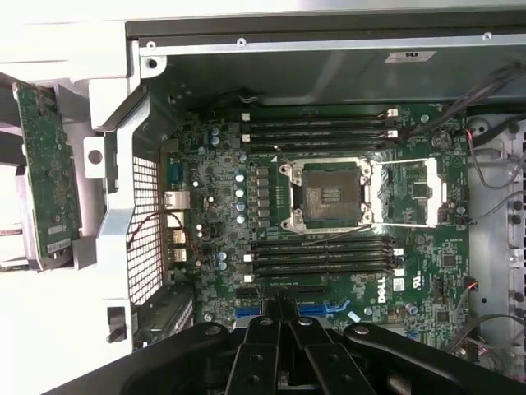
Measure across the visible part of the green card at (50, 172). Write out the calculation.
Real span ≈ 14.7 cm
Edge pixels: (39, 87), (61, 250)
Span in the image = √((61 − 39)² + (250 − 87)²) = 164 px
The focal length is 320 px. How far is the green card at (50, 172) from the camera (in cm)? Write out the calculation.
Distance = focal length × real span / span in the image = 320 × 14.7 / 164 = 28.7 cm
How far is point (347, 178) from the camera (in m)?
0.33
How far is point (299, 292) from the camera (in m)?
0.33
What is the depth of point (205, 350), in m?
0.09
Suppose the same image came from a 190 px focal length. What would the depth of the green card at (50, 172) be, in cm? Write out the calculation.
Distance = focal length × real span / span in the image = 190 × 14.7 / 164 = 17.0 cm
